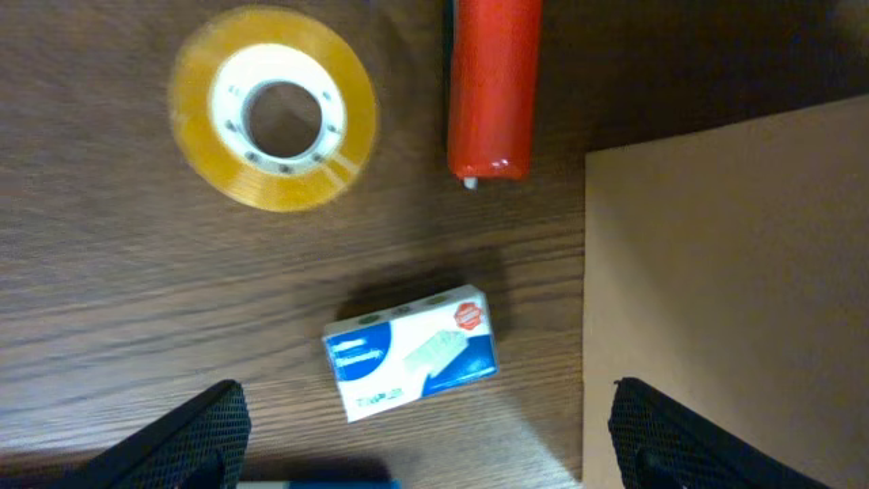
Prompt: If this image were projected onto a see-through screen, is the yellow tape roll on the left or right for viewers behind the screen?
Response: right

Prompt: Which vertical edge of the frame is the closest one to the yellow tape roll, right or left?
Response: left

